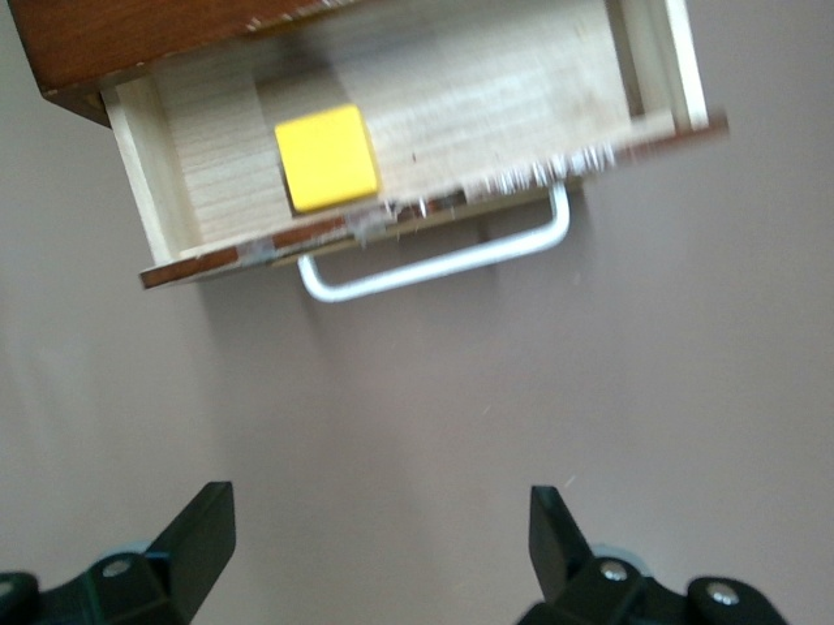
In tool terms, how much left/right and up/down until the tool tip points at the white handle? To center the white handle on the tool axis, the gripper moves 7.5 centimeters right and 8.6 centimeters up.
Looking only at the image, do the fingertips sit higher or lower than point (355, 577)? In the image, the fingertips appear higher than point (355, 577).
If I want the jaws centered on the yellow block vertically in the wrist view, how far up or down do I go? Aligning the fingers with the yellow block, as seen in the wrist camera, takes a vertical move of 13.9 centimeters up.
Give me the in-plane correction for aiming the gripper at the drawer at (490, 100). Getting the TCP in line with the drawer takes 5.7 centimeters right and 17.7 centimeters up.
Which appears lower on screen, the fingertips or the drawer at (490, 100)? The fingertips are lower in the picture.
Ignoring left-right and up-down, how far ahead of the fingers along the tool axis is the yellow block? In the gripper's forward direction, the gap from the tips to the yellow block measures 13.5 centimeters.
